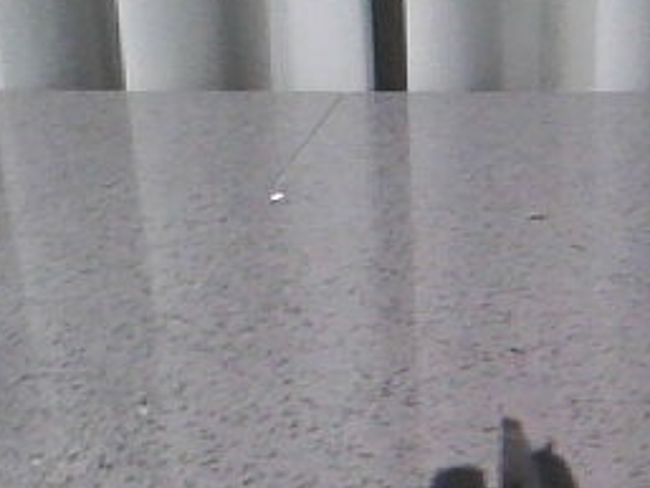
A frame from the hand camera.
depth excess of point 54,51 over point 575,249: 0.318 meters
depth excess of point 547,26 over point 545,347: 0.333 meters
real distance point 54,51 to point 547,26: 0.307 meters
